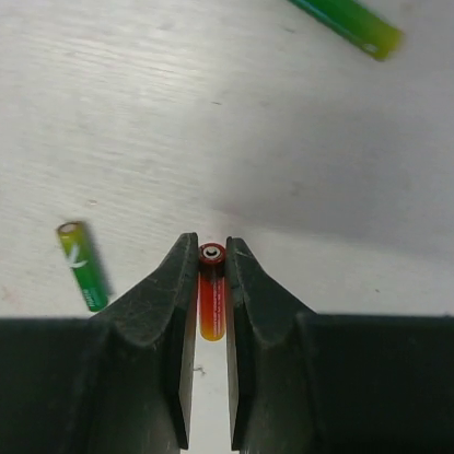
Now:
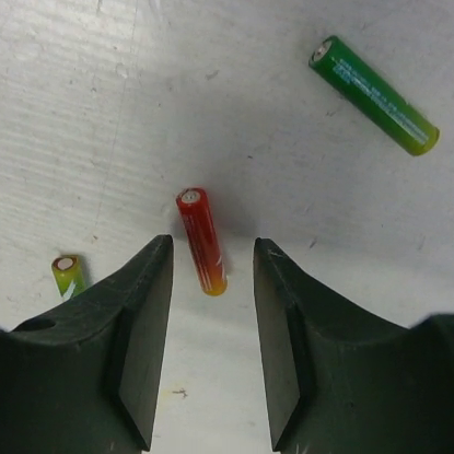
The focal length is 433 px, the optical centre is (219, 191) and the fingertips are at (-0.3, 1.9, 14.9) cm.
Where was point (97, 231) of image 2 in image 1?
[94, 195]
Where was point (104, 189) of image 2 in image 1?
[92, 151]
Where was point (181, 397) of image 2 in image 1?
[200, 375]
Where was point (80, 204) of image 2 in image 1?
[75, 168]
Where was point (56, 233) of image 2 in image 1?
[58, 200]
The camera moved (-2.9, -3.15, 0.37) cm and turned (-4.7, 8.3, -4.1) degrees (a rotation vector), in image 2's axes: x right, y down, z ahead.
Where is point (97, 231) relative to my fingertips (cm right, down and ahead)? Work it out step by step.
In image 1: (94, 195)
Lens distortion: small
Corrected for the turn = (94, 195) rotated by (4.7, -8.3, 4.1) degrees = (23, 147)
Parallax in y = 147 - 231 = -84 px
Pixels from centre = 147 - 191 = -44 px
Depth = (focal length * move down - pixels from centre * move ahead) / parallax = (433 * (-3.15) - (-44) * 0.37) / (-84) = (-1363.95 - (-16.28)) / (-84) = -1347.67 / (-84) = 16.0 cm
Right of the camera = (x - centre x) * depth / focal length = (97 - 219) * 16.0 / 433 = -4.5 cm
Down from the camera = (y - centre y) * depth / focal length = (231 - 191) * 16.0 / 433 = 1.5 cm
Offset = (right, down, depth) - fingertips = (-4.5, 1.5, 16.0) - (-0.3, 1.9, 14.9) = (-4.2, -0.4, 1.1) cm
If I closed now, would that point be between the fingertips? maybe
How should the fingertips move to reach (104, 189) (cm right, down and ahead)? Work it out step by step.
In image 1: (92, 151)
Lens distortion: small
Corrected for the turn = (92, 151) rotated by (4.7, -8.3, 4.1) degrees = (23, 100)
Parallax in y = 100 - 189 = -89 px
Pixels from centre = 100 - 191 = -91 px
Depth = (focal length * move down - pixels from centre * move ahead) / parallax = (433 * (-3.15) - (-91) * 0.37) / (-89) = (-1363.95 - (-33.67)) / (-89) = -1330.28 / (-89) = 14.9 cm
Right of the camera = (x - centre x) * depth / focal length = (104 - 219) * 14.9 / 433 = -4.0 cm
Down from the camera = (y - centre y) * depth / focal length = (189 - 191) * 14.9 / 433 = -0.1 cm
Offset = (right, down, depth) - fingertips = (-4.0, -0.1, 14.9) - (-0.3, 1.9, 14.9) = (-3.7, -2.0, 0.0) cm
If I closed now, would that point be between the fingertips? maybe
